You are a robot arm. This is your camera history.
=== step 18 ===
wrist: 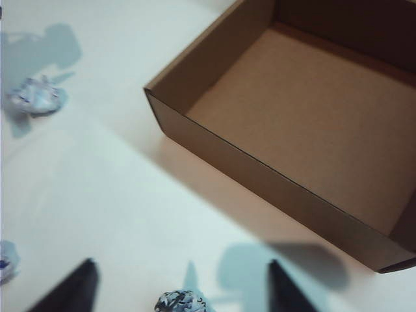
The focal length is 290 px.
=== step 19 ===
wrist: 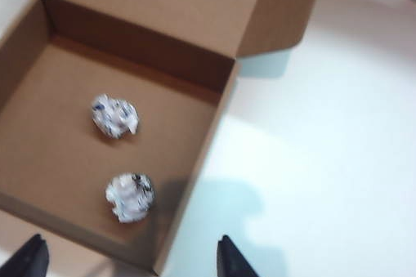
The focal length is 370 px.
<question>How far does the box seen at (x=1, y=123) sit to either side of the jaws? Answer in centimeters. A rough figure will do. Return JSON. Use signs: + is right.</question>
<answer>{"right_cm": -15}</answer>
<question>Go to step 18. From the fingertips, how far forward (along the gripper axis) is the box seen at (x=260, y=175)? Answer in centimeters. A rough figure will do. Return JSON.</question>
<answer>{"estimate_cm": 10}</answer>
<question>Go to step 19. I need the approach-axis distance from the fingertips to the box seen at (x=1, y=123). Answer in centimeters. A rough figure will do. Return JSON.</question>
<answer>{"estimate_cm": 23}</answer>
